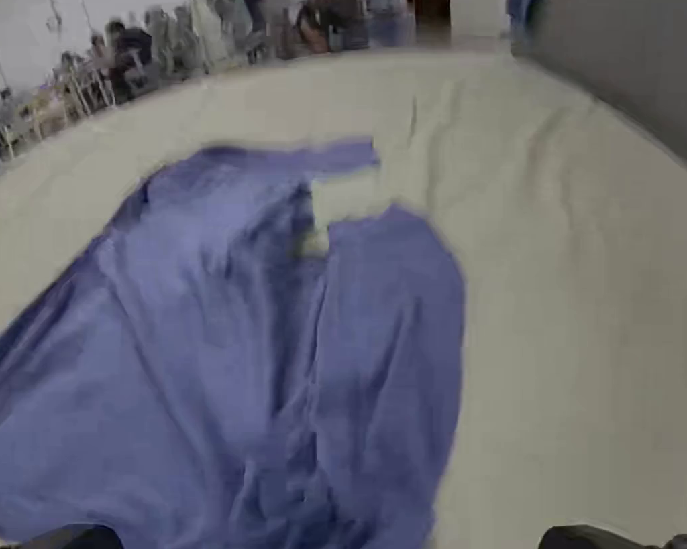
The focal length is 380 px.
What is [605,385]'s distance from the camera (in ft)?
0.69

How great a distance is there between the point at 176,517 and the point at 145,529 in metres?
0.02

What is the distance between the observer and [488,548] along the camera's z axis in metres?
0.15

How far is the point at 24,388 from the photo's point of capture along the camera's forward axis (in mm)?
253

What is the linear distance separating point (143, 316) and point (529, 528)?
323 mm

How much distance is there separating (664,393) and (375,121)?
543mm

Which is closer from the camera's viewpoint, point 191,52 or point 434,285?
point 434,285

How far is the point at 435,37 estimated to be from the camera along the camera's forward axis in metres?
5.39

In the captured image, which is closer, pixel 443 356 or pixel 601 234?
pixel 443 356

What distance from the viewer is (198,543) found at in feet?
0.53

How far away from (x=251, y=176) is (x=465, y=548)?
44.1 cm

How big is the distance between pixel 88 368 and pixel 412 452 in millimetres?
261

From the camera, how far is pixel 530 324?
10.13 inches

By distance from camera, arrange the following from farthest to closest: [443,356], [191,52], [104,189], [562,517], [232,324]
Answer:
[191,52] > [104,189] > [232,324] > [443,356] > [562,517]

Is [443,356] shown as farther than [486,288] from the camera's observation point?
No

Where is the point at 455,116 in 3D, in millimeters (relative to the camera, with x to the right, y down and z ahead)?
(185, -270, 597)

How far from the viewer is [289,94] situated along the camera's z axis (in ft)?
2.65

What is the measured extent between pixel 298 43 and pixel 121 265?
4.22 metres

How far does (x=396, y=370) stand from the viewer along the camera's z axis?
0.24 metres

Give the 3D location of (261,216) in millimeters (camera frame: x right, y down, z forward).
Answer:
(-79, -59, 368)

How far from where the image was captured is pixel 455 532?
0.518 feet

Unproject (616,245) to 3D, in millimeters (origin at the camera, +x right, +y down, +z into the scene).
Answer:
(269, -41, 320)

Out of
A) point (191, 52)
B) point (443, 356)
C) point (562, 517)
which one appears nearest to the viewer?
point (562, 517)
